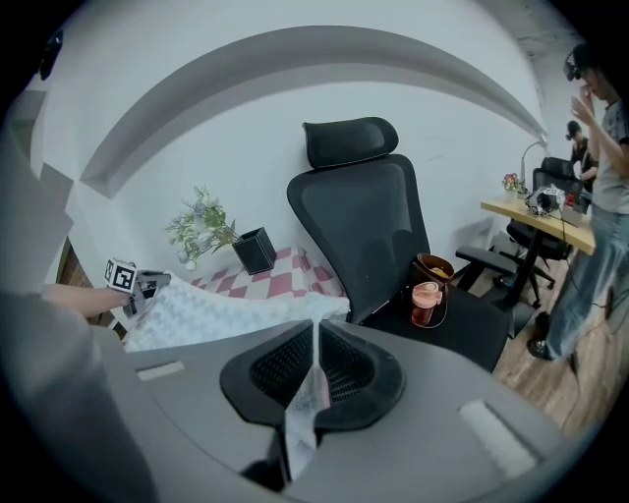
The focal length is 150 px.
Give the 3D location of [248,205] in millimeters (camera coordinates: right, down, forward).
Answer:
(-262, -162, 534)

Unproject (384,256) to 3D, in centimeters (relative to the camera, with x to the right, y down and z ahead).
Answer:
(24.3, 3.3, 49.5)

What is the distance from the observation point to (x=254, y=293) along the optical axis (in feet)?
1.218

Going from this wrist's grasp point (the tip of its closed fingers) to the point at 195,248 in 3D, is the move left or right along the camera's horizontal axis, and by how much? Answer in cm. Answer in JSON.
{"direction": "left", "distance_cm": 32.5}

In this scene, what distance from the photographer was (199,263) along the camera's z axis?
0.579m

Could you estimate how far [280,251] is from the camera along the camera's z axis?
55.8cm

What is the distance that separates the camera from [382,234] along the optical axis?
1.584ft

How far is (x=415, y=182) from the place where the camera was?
516 millimetres

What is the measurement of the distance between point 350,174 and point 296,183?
0.597 feet

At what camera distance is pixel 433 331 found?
16.05 inches

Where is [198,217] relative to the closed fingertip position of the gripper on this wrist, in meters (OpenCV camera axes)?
(-0.270, -0.124, 0.185)

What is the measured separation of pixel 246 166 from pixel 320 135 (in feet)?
0.964

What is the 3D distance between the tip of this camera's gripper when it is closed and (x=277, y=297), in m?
0.251

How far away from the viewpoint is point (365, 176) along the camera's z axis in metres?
0.455

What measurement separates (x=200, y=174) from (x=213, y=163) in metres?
0.068

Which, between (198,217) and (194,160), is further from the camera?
(194,160)

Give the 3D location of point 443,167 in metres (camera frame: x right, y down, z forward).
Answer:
(0.681, -0.428, 0.586)

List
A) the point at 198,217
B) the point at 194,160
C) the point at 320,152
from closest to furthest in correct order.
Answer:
1. the point at 198,217
2. the point at 320,152
3. the point at 194,160

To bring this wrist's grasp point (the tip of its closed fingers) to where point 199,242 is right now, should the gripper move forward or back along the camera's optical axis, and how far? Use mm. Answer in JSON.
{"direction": "forward", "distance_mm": 190}

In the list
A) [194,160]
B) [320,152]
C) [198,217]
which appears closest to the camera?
[198,217]

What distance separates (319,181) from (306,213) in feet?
0.358

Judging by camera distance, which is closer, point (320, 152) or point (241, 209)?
point (320, 152)

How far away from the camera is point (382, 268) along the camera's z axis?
0.499 meters

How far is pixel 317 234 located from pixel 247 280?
0.872ft

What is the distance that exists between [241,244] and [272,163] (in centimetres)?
31.7

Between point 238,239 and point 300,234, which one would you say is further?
point 300,234

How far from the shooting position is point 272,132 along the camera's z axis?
0.445m
